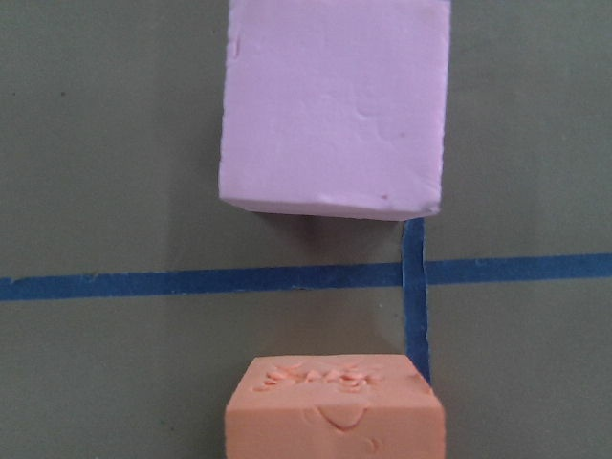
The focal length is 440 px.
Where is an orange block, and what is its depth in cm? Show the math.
Location: (298, 406)
Opposite edges: (227, 406), (442, 406)
Span in the image = 442 − 227 = 215 px
Actual span ≈ 5.9 cm
Depth = focal length × actual span ÷ span in the image = 440 × 5.9 ÷ 215 = 12.1 cm
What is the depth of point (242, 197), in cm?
12.7
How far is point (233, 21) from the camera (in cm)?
12.7
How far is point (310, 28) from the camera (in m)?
0.126
